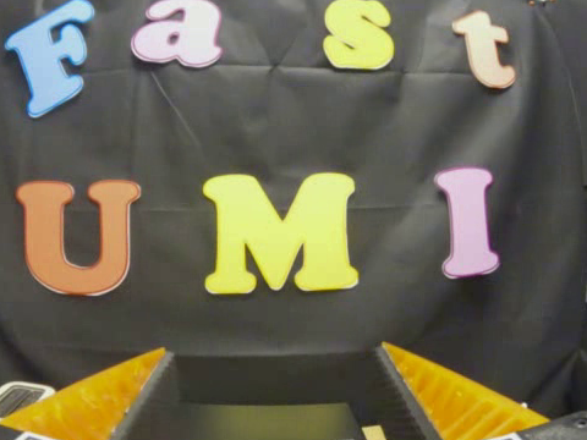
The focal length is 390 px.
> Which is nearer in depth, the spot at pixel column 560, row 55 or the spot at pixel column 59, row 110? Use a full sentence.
Looking at the spot at pixel column 560, row 55 and the spot at pixel column 59, row 110, what sits nearer the lens is the spot at pixel column 59, row 110.
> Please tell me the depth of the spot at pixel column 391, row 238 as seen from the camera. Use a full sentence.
The spot at pixel column 391, row 238 sits 90.8 cm from the camera.
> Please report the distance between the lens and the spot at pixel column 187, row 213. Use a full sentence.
The scene depth at the spot at pixel column 187, row 213 is 84.8 cm.
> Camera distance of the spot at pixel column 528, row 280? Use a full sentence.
Relative to the camera, the spot at pixel column 528, row 280 sits at a depth of 92.8 cm.
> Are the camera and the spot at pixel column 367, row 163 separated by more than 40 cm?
yes
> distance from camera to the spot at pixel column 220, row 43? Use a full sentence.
The spot at pixel column 220, row 43 lies at roughly 86.9 cm from the camera.
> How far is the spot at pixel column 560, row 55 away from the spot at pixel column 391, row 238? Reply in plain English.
Straight-line distance, the spot at pixel column 560, row 55 to the spot at pixel column 391, row 238: 95.2 cm.
